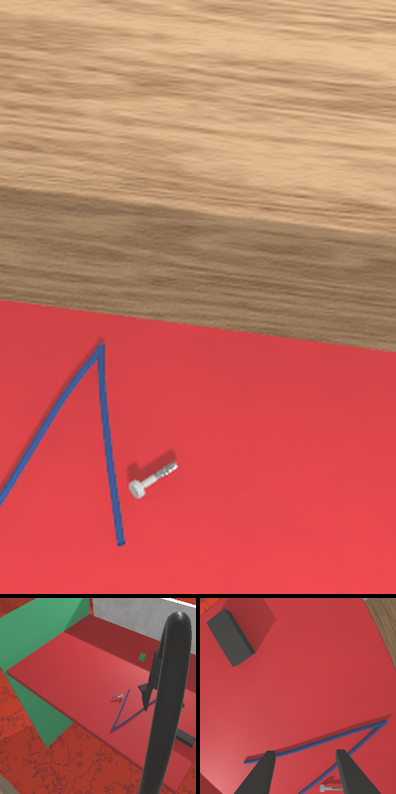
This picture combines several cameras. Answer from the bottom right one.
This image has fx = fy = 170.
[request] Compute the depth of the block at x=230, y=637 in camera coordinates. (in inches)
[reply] 6.9
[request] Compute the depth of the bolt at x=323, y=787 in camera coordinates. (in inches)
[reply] 10.2
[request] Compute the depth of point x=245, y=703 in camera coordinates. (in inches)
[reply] 8.8
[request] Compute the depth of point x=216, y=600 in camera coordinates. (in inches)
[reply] 34.0
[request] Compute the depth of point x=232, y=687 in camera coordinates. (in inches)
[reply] 8.5
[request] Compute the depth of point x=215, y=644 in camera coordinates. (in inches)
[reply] 7.8
